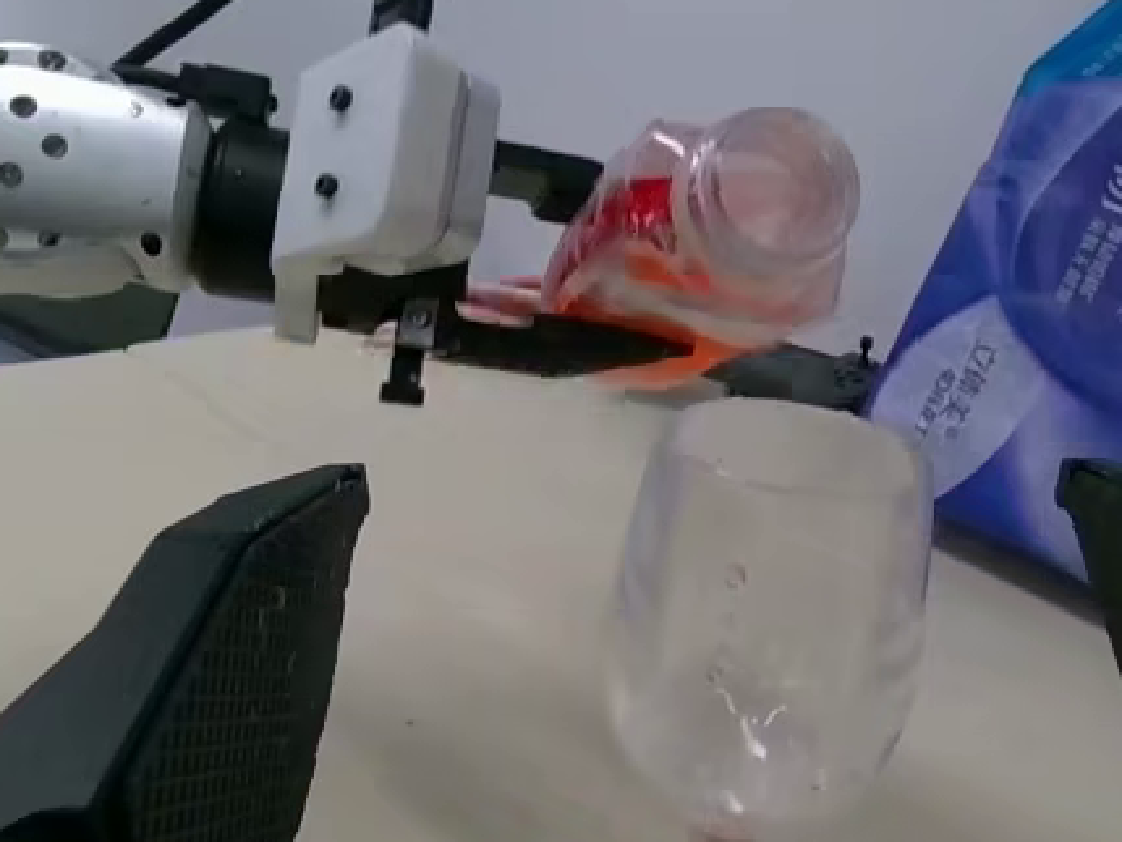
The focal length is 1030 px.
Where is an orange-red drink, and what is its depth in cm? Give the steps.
Location: (631, 278)
Edges: (653, 123), (747, 348)
Size in the image = √((747 − 653)² + (348 − 123)²) = 244 px
Actual size ≈ 6.3 cm
Depth = focal length × actual size / size in the image = 1030 × 6.3 / 244 = 26.6 cm
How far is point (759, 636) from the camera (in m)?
0.22
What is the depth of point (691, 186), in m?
0.24
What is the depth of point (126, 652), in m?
0.07
